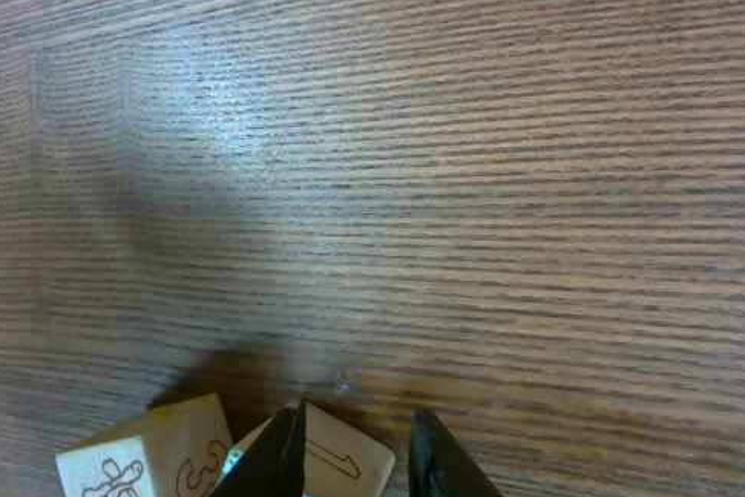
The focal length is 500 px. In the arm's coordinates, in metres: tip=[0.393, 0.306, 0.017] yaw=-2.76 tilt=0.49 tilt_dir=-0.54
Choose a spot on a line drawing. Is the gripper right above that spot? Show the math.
Line drawing: at (117, 493)
Spot straight below the gripper: (392, 388)
Error right in the picture ≈ -0.057 m
Error up in the picture ≈ -0.022 m
Picture right, in the arm's axes = (cos(yaw), sin(yaw)) = (cos(-2.76), sin(-2.76)) = (-0.928, -0.372)
Picture up, in the arm's axes = (-sin(yaw), cos(yaw)) = (0.372, -0.928)
Move = error right * picture right + error up * picture up = -0.057 * (-0.928, -0.372) + (-0.022) * (0.372, -0.928) = (0.045, 0.042) m
Goal = tip + move = (0.393, 0.306) + (0.045, 0.042) = (0.438, 0.348) m
Length of the move = sqrt(0.045^2 + 0.042^2) = 0.062 m
Lined up (within 0.02 m)? 0.062 >= 0.02, so no
